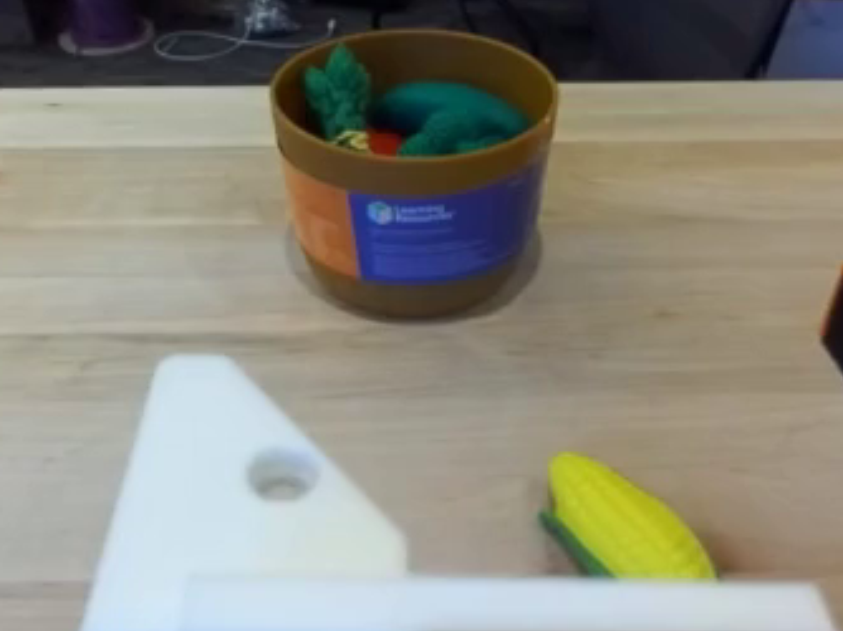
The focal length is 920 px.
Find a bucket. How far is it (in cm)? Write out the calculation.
Location: (415, 223)
Edge pixels: (286, 174), (543, 174)
Span in pixels = 543 - 286 = 257 px
Actual span ≈ 11.9 cm
Depth = focal length × actual span / span in pixels = 920 × 11.9 / 257 = 42.6 cm
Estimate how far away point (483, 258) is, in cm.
42.8
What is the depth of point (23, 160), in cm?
58.3
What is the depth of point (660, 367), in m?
0.425
